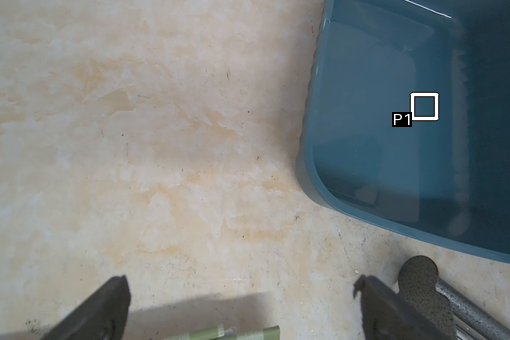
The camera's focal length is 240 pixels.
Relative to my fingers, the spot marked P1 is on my right.
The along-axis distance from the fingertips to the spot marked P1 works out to 248 millimetres.
